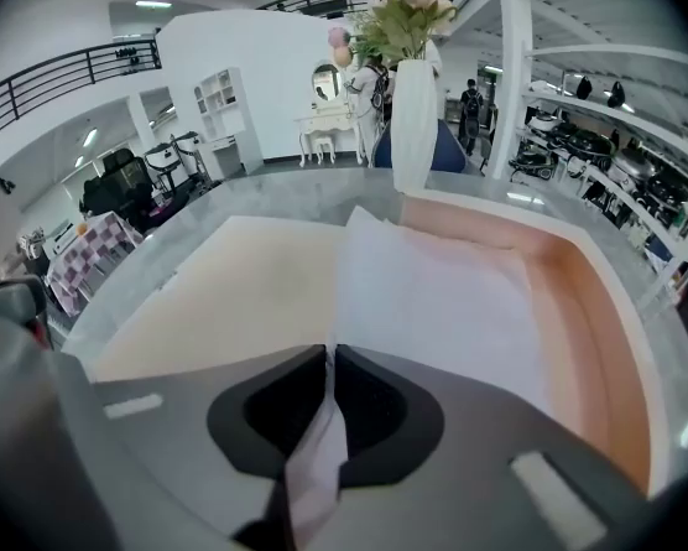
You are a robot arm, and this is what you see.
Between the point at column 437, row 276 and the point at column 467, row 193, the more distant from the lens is the point at column 467, row 193.
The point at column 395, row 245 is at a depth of 16.4 centimetres.
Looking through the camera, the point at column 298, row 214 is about 28.7 centimetres away.
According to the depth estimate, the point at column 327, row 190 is 34.5 centimetres from the camera.
